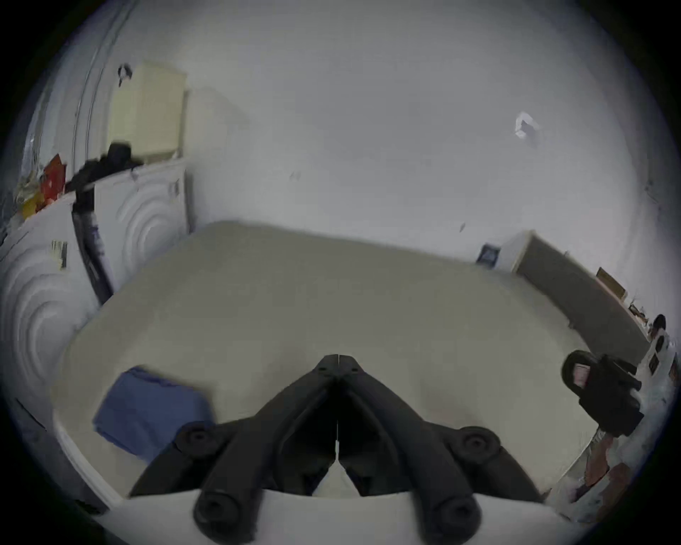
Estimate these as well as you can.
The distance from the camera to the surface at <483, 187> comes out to 89.8 cm.
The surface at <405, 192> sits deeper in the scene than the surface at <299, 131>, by 15.7 cm.
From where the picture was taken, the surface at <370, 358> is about 39.9 cm away.
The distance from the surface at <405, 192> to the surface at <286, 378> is 96.4 cm.
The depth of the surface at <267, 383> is 31.0 cm.
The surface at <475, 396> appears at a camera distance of 32.9 cm.
